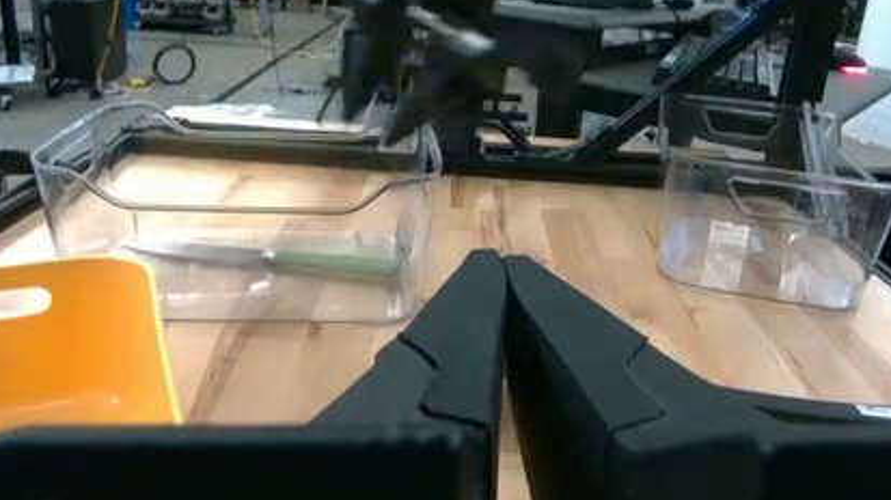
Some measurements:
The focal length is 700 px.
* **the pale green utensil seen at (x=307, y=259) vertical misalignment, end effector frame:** down 0.150 m
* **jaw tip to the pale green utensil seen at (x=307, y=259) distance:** 0.337 m
